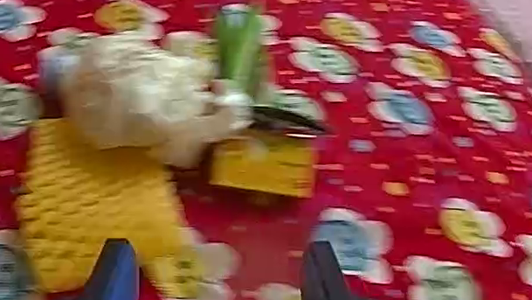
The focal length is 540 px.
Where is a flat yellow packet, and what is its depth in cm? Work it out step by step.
Pixel: (262, 165)
Edges: (209, 154), (313, 171)
Apparent span = sqrt((313 - 209)**2 + (171 - 154)**2) = 105 px
Actual span ~ 4.6 cm
Distance = focal length * actual span / apparent span = 540 * 4.6 / 105 = 23.7 cm
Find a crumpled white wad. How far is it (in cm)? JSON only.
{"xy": [135, 97], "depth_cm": 19.8}
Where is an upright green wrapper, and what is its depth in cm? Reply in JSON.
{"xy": [241, 55], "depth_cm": 23.4}
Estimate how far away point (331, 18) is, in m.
0.359
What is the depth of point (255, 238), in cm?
22.3
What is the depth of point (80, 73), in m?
0.211
